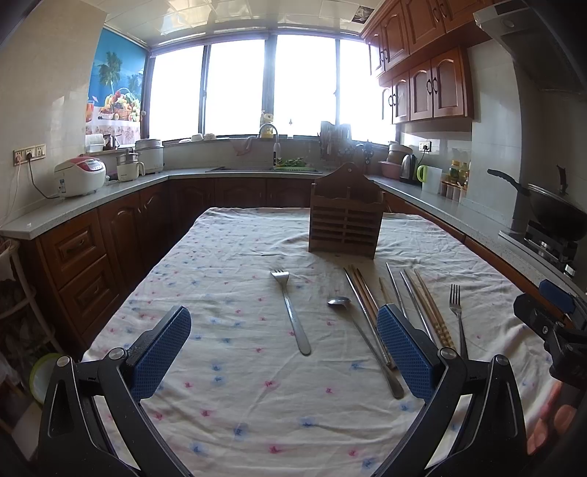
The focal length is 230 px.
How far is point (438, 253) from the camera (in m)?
0.472
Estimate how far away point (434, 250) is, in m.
0.493
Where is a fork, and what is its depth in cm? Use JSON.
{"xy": [291, 311], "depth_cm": 29.5}
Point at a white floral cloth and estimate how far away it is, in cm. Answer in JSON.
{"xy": [238, 367], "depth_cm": 20.6}
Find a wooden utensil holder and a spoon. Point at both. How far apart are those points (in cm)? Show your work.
Wooden utensil holder: pixel (345, 217), depth ≈ 43.3 cm
Spoon: pixel (389, 378), depth ≈ 18.7 cm
Difference in the image plane ≈ 19.1 cm
Depth difference = 43.3 − 18.7 = 24.6 cm
Distance = √(difference in the image plane² + depth difference²) = √(19.1² + 24.6²) = 31.1 cm
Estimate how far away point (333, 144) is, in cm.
167.4
